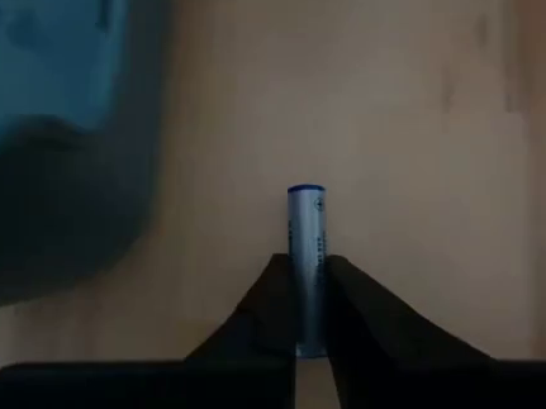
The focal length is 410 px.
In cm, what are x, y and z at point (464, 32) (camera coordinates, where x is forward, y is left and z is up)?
(10.0, -4.7, 4.2)

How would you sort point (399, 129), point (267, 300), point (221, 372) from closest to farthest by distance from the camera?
point (221, 372) → point (267, 300) → point (399, 129)

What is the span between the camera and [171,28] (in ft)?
0.332

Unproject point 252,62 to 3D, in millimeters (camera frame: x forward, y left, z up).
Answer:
(101, 5, 35)

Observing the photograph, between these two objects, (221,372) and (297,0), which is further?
(297,0)

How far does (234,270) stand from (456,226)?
0.049 metres

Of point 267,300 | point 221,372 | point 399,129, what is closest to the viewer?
point 221,372

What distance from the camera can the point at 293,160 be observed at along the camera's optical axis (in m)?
0.095

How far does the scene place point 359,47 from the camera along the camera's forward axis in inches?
3.97

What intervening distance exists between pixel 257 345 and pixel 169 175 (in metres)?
0.048

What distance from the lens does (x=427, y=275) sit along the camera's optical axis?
0.286 feet

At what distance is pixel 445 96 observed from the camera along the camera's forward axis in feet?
0.321

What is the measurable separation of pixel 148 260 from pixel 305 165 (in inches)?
1.63

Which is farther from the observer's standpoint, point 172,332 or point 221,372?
point 172,332

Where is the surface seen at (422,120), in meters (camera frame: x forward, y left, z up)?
(0.097, -0.035, 0.020)

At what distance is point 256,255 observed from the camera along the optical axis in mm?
90

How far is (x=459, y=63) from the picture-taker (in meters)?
0.099

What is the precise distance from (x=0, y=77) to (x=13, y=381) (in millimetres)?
97

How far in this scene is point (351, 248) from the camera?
9.0 centimetres

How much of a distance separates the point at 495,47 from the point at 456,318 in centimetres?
6.5

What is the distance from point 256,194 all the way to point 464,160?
0.160ft

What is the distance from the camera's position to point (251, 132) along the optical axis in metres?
0.097
